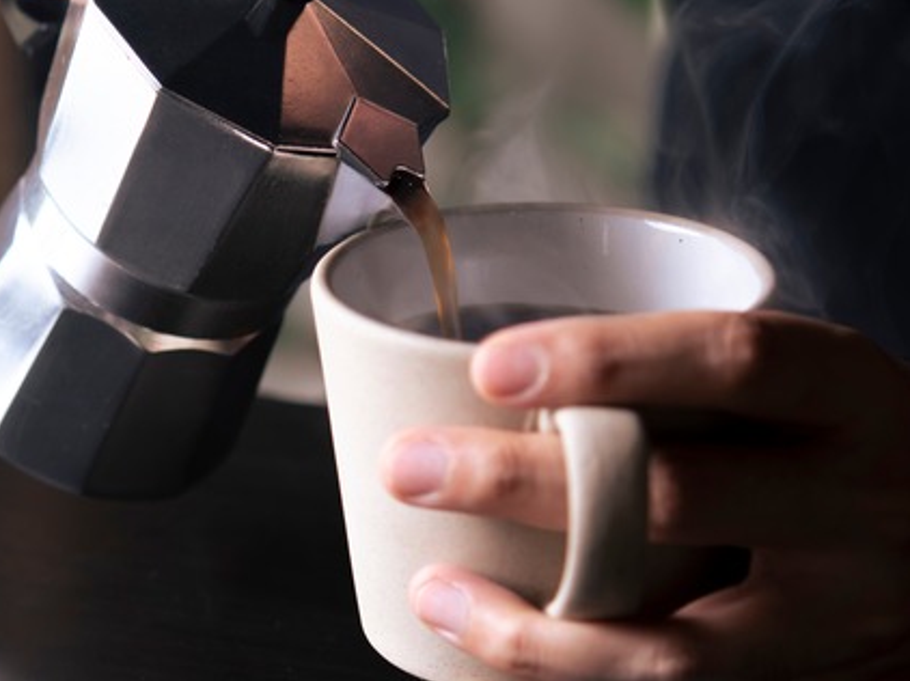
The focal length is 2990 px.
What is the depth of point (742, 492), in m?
0.592
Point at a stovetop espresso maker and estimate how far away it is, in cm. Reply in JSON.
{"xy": [186, 182], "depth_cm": 65.2}
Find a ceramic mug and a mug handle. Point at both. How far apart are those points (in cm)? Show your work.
Ceramic mug: at (445, 395), depth ≈ 58.9 cm
Mug handle: at (602, 511), depth ≈ 55.5 cm
Offset in the image plane ≈ 3.6 cm
Depth offset = 58.9 - 55.5 = 3.4 cm
Distance = √(offset in the image plane² + depth offset²) = √(3.6² + 3.4²) = 5.0 cm
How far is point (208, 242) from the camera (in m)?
0.661
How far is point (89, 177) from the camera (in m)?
0.672
